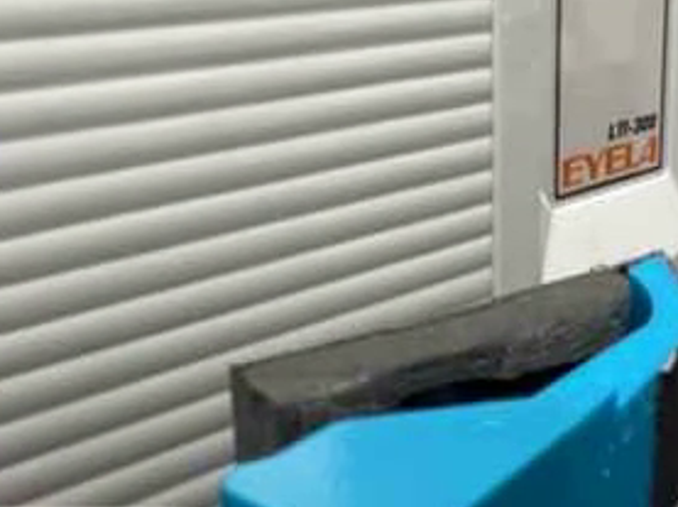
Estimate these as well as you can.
[request] incubator door visible? Return a boolean.
[reply] True
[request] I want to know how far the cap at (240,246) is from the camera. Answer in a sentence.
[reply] I can't see the cap here.
